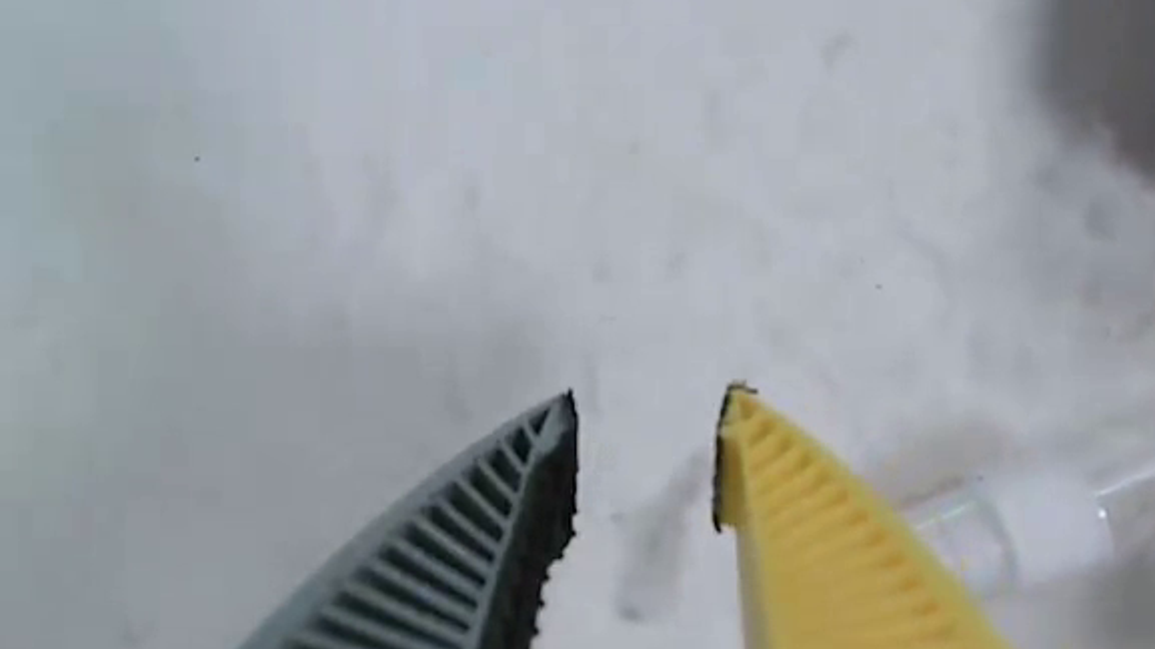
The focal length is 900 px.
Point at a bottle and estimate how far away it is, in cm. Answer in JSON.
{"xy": [1029, 523], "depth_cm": 17.2}
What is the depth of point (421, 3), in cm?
21.4
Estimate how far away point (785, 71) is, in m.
0.200
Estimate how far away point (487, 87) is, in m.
0.206
